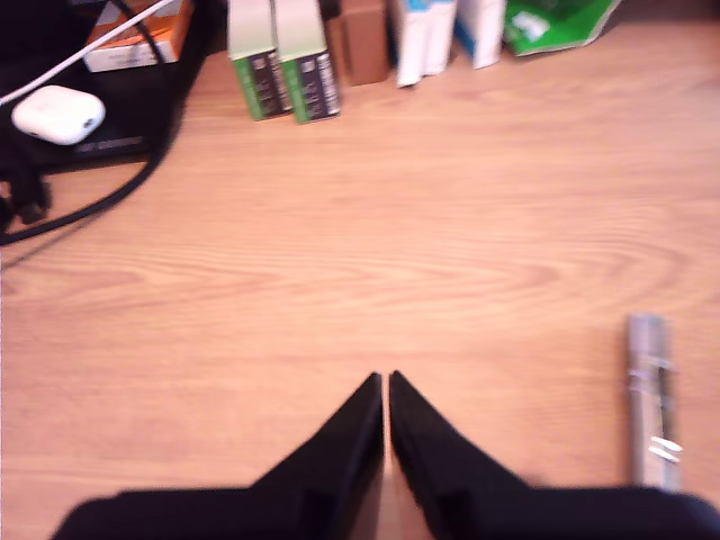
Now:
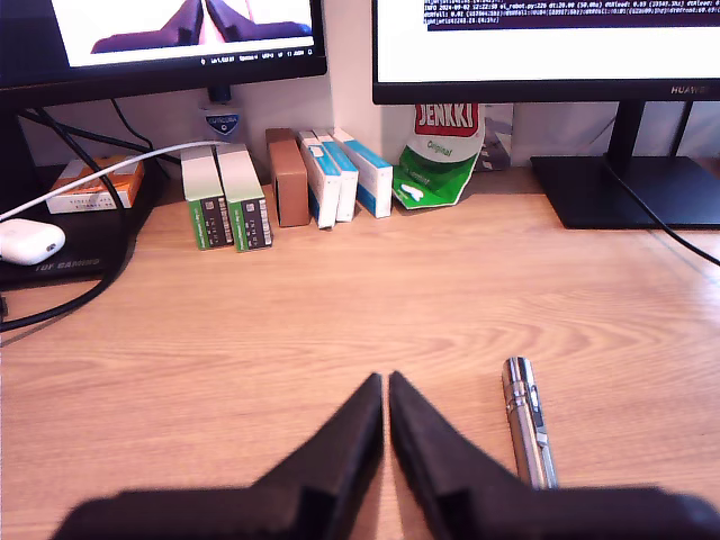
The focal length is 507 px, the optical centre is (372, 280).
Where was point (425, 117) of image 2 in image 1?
out of view
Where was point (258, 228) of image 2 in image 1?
[319, 94]
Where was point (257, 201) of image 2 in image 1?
[316, 58]
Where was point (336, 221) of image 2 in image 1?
[423, 75]
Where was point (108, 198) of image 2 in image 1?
[150, 51]
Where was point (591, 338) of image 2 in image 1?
out of view
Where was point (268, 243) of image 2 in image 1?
[333, 112]
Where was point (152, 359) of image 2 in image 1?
[196, 274]
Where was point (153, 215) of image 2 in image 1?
[205, 68]
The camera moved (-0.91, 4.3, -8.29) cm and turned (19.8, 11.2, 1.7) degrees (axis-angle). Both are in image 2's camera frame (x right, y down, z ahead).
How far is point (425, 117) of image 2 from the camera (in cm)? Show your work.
Match in image 1: out of view, so can't triangulate
Depth by eye ~ 56.3 cm
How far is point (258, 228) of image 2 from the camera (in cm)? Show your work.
Match in image 1: (319, 94)
Lens distortion: small
Corrected for the turn = (319, 94) rotated by (-19.8, -11.2, -1.7) degrees = (218, 277)
Shift in y = 277 - 228 = 49 px
Pixels from centre = 277 - 280 = -3 px
Depth = (focal length * move down - pixels from centre * move ahead) / shift = (507 * 4.3 - (-3) * (-8.29)) / 49 = (2180.1 - 24.87) / 49 = 2155.23 / 49 = 44.0 cm
